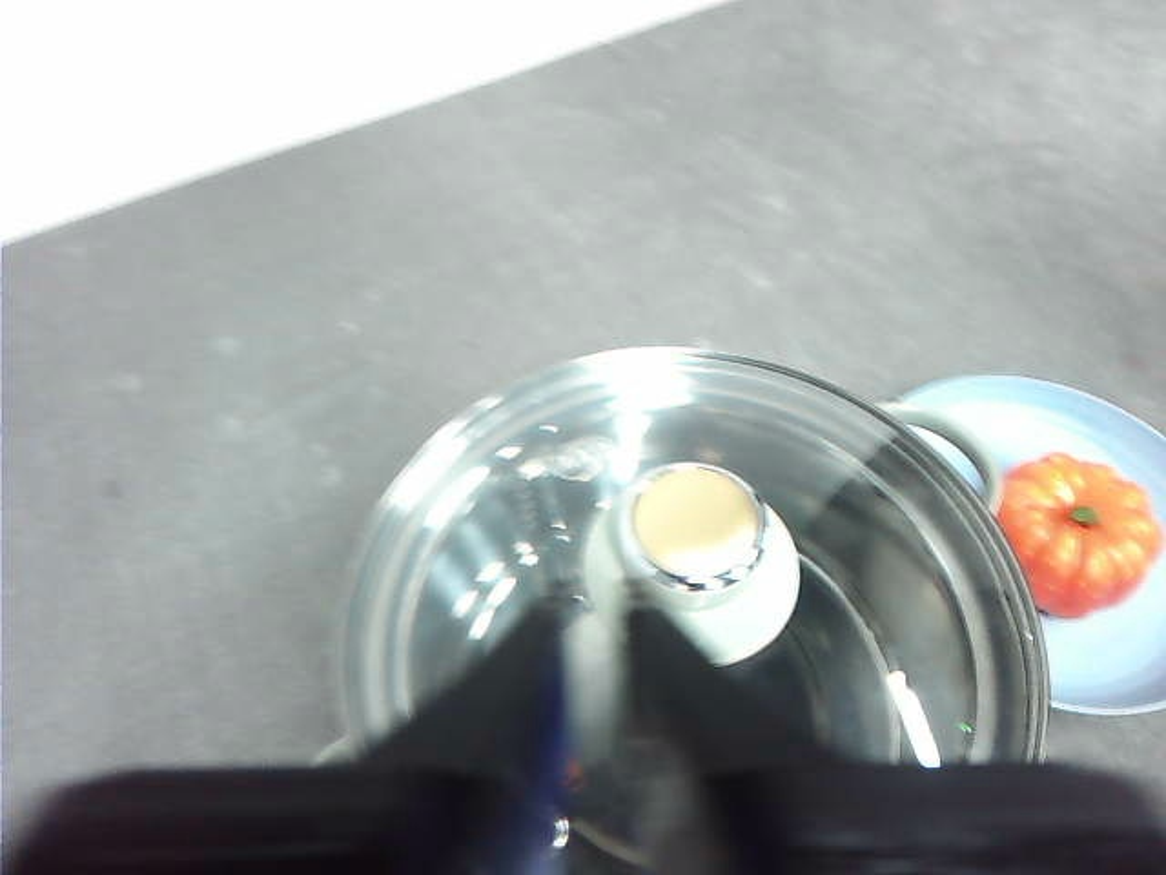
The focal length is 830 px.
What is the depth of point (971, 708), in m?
0.295
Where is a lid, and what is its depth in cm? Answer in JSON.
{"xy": [875, 549], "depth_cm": 34.3}
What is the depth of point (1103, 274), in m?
0.583
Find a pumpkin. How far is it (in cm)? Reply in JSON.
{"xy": [1079, 529], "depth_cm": 39.9}
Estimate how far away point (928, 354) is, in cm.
54.4
